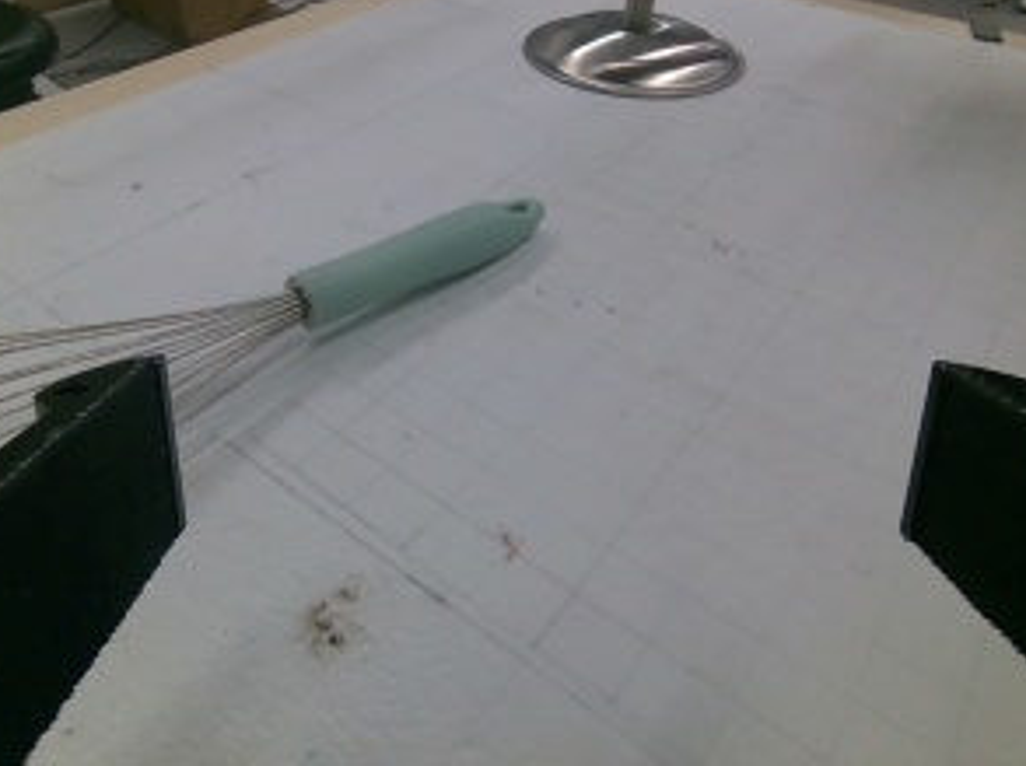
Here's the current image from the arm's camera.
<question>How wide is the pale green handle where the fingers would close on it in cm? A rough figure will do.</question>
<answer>2</answer>
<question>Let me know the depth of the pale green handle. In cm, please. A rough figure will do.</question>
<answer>32</answer>
